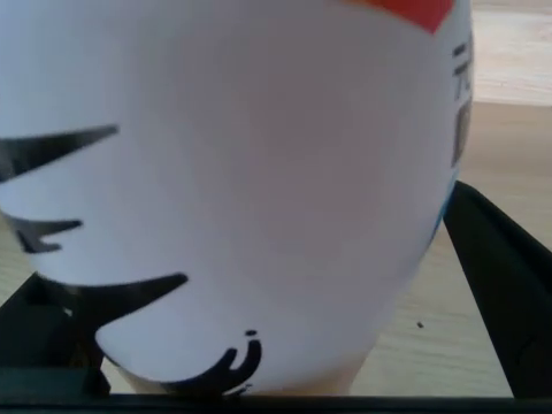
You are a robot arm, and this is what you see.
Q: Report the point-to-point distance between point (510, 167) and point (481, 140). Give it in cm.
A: Approximately 4.1 centimeters.
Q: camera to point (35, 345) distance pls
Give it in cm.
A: Close to 6.6 centimeters.
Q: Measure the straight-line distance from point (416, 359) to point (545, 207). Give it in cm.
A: Close to 16.7 centimeters.
